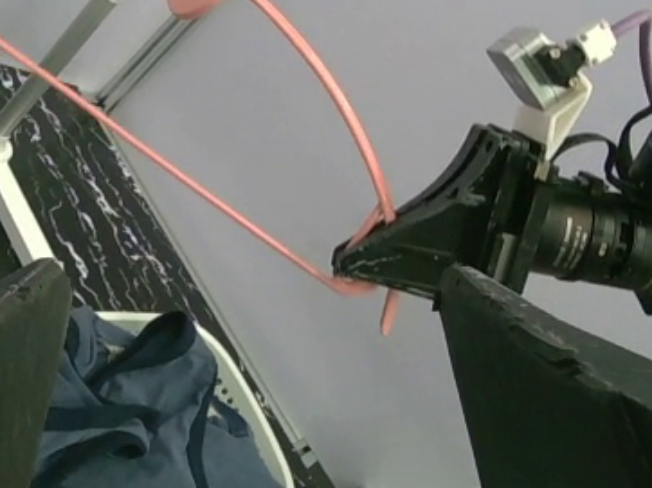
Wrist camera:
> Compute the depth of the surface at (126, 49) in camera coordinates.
1099mm.
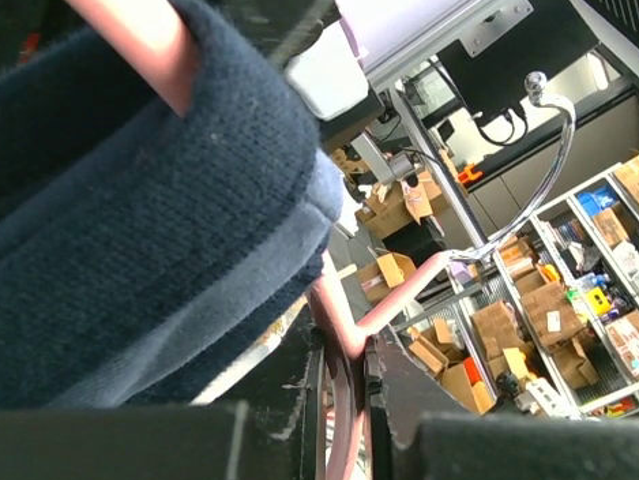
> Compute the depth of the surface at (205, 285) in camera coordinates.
84mm.
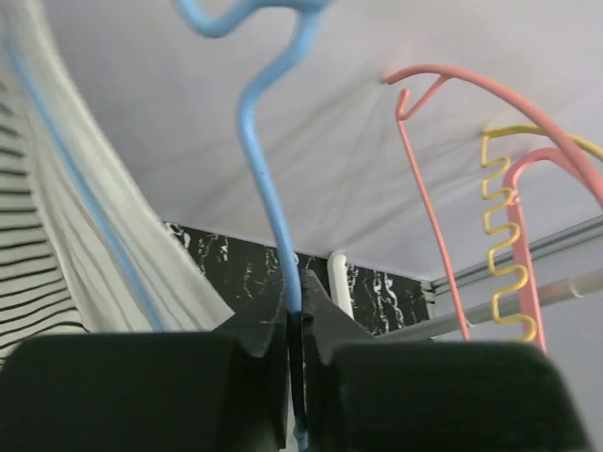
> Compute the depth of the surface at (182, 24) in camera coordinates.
294mm.
